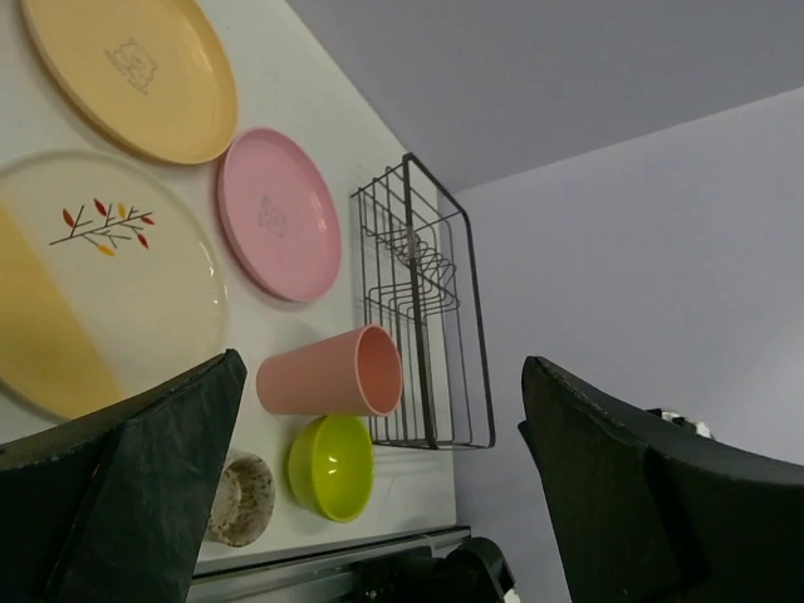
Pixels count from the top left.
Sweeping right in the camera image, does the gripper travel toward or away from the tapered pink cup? Away from
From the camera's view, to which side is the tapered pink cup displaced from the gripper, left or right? Left
